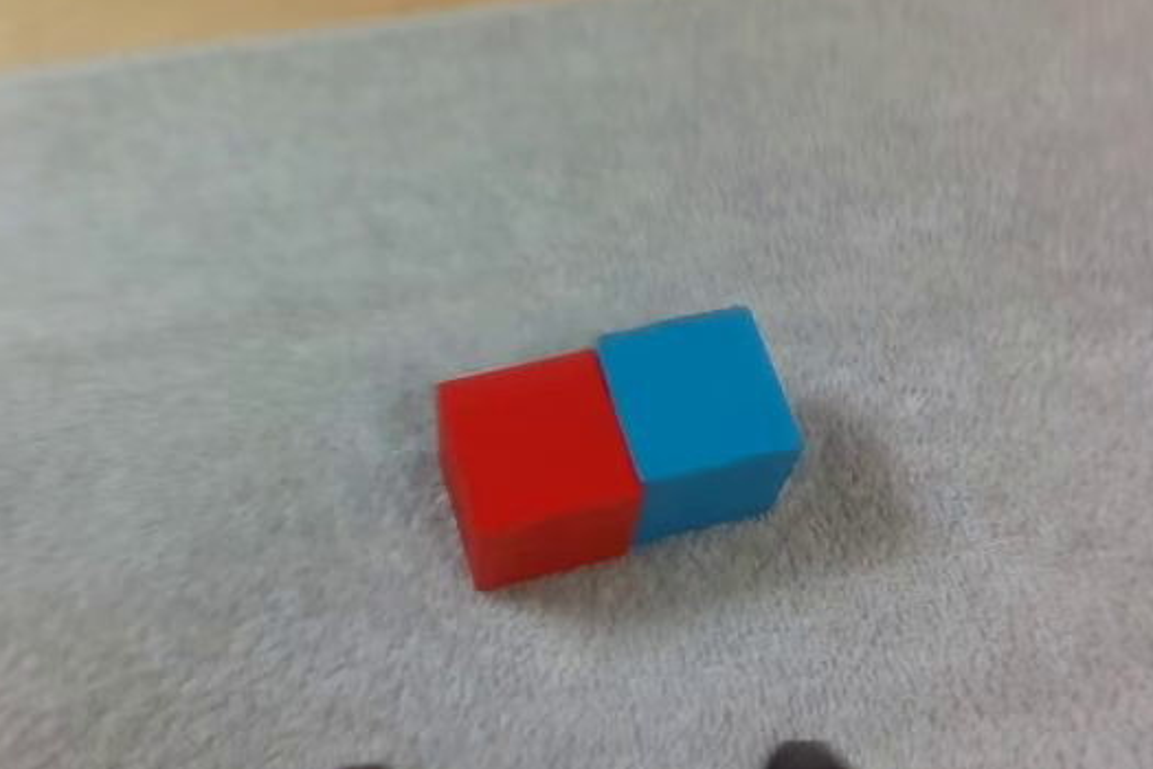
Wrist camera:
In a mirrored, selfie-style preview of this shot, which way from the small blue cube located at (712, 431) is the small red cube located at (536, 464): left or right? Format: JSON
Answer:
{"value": "right"}
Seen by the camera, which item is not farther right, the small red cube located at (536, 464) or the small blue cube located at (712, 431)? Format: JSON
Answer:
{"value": "the small red cube"}
